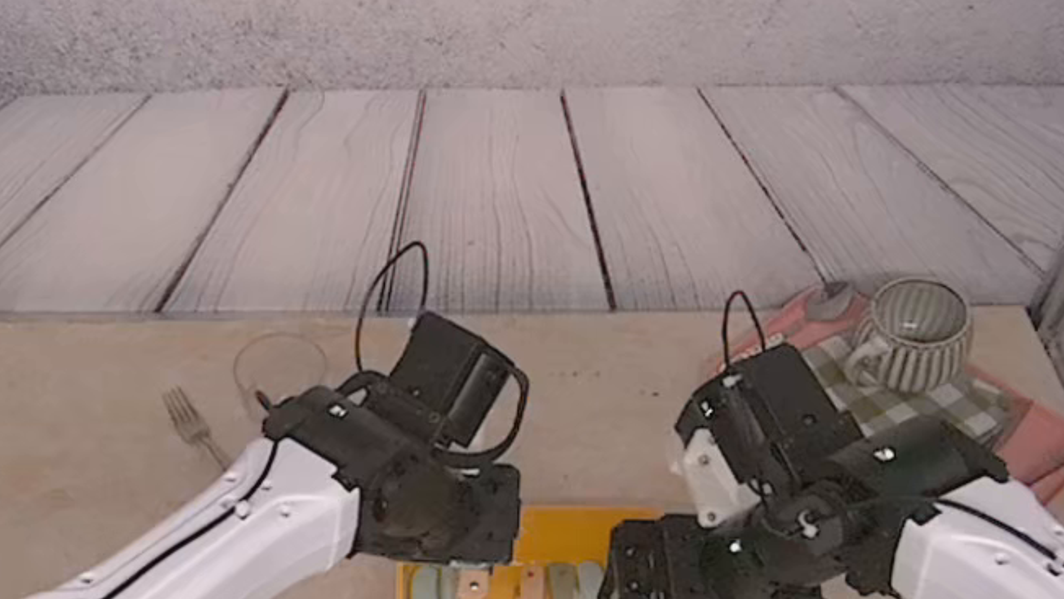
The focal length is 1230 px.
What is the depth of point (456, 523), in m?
0.761
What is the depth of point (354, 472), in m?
0.615
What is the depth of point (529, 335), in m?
1.233
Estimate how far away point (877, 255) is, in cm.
123.2
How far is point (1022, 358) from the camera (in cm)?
121.6
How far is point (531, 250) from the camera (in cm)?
121.6
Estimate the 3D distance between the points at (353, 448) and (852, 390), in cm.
67.6
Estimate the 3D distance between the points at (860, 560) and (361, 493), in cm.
24.6
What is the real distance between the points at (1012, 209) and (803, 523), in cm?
73.7
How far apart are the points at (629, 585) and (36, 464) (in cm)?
60.1
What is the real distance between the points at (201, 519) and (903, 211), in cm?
87.8
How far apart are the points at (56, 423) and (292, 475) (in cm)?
61.7
